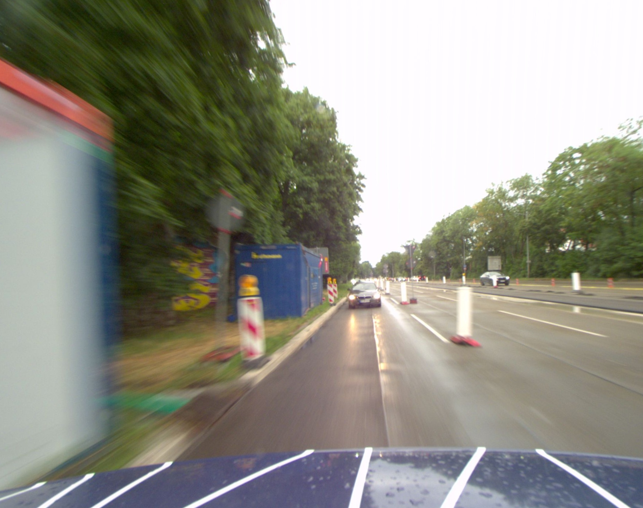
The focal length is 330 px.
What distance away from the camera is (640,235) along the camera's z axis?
26.2 m

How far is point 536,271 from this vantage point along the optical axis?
43613mm

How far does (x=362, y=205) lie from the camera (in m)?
44.3

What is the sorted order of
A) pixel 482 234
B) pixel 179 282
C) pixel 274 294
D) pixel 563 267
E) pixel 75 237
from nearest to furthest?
pixel 75 237 → pixel 179 282 → pixel 274 294 → pixel 563 267 → pixel 482 234

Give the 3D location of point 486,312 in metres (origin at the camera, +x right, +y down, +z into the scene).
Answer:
(6.98, 2.43, 13.07)

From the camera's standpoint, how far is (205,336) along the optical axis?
10451mm

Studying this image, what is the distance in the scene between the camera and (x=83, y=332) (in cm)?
281

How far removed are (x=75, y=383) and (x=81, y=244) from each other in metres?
1.04

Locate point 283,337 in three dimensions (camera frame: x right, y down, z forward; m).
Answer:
(-0.93, 2.21, 8.93)

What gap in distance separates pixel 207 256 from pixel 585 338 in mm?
16475

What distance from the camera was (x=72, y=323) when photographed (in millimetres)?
2743

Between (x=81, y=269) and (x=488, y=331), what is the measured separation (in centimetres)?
904

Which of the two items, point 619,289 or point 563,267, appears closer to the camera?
point 619,289

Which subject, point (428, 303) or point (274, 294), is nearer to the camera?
point (274, 294)

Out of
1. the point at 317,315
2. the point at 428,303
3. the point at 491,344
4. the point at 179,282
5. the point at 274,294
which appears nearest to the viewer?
the point at 491,344

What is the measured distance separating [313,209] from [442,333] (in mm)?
21356

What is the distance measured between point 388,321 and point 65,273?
10.8m

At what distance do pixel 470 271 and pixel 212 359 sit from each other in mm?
76278

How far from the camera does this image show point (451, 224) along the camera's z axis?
66524 mm

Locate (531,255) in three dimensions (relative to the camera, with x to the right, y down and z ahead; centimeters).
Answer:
(3308, 3, 4829)

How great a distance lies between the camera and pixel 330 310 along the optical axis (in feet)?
54.2

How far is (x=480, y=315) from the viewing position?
39.9 feet
